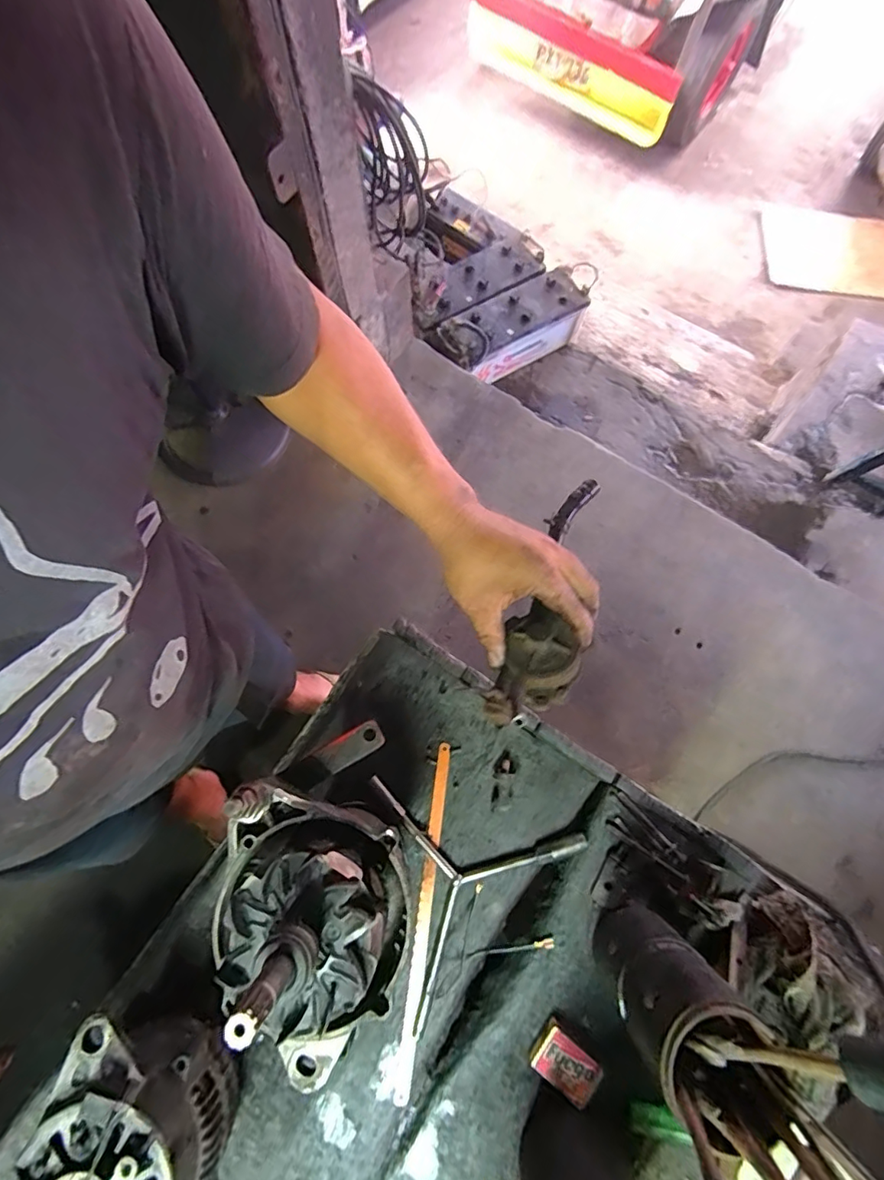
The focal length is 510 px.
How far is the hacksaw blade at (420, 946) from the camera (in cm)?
49.8
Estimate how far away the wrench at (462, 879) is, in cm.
49.0
